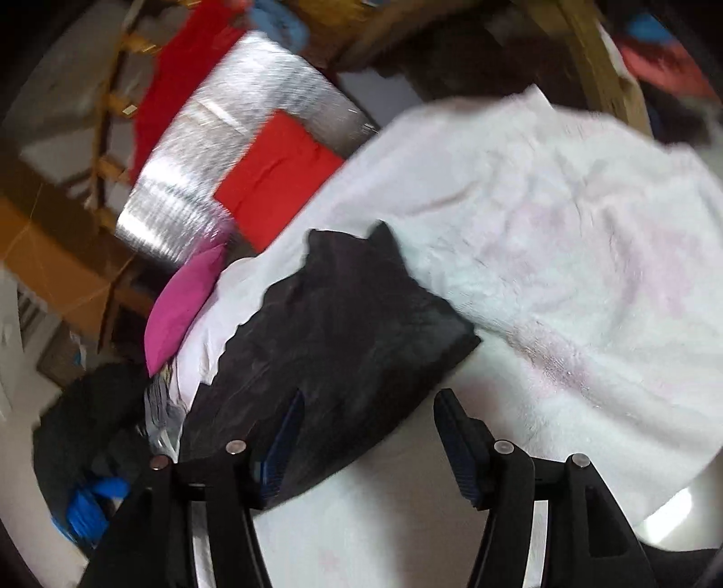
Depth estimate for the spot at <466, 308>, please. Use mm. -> 202mm.
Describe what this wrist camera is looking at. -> Two dark gripper fingers reach in from the bottom edge over a large white cloth with faint pinkish patches, and a crumpled black piece of fabric lies on it. Behind the cloth are a shiny silver surface, a red square item, a bright pink cushion-like object and some wooden furniture. The whole view is tilted, with a dark bundle showing a bit of blue at the lower left.
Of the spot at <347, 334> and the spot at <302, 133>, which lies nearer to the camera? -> The spot at <347, 334>.
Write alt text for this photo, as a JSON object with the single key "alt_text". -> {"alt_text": "Tilted gripper-camera view of a crumpled black cloth on a large white sheet, with red, pink and silver items behind it"}
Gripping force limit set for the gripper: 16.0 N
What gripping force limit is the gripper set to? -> The gripper's gripping force limit is set to 16.0 N.
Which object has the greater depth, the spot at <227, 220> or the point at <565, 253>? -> The spot at <227, 220>.
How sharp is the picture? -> It is fairly soft, with noticeable blur in the background and towards the edges.
